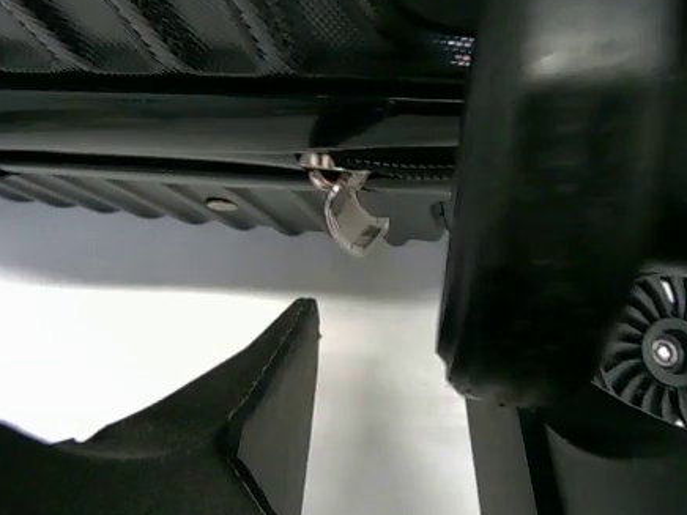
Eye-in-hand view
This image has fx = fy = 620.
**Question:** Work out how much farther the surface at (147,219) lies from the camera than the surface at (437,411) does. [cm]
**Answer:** Approx. 4.9 centimetres.

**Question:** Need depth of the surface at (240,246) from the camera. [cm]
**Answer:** Approx. 25.0 centimetres.

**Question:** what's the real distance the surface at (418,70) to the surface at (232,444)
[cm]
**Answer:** Approx. 6.7 centimetres.

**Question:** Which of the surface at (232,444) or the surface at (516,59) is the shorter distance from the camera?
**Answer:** The surface at (516,59).

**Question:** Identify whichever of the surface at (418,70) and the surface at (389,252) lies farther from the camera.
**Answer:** The surface at (389,252).

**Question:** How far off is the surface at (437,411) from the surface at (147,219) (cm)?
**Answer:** Approx. 14.1 centimetres.

